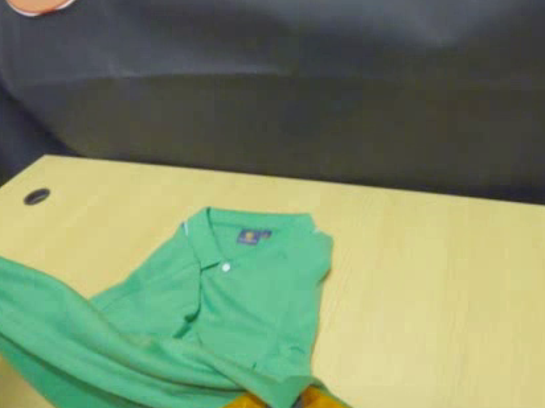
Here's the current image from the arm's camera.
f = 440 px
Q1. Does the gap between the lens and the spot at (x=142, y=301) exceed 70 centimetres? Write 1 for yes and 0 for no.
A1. 0

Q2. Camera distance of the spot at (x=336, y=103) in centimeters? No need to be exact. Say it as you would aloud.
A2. fifty-four centimetres

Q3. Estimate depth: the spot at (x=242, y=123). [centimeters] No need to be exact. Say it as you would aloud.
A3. sixty-two centimetres

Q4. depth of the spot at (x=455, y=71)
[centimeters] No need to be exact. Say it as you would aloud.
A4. forty-four centimetres

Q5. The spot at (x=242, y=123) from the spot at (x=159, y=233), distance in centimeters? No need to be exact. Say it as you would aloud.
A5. twenty-two centimetres

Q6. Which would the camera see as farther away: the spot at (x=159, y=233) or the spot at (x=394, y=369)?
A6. the spot at (x=159, y=233)

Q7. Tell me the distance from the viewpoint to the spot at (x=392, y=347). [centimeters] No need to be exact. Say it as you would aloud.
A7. thirty-six centimetres

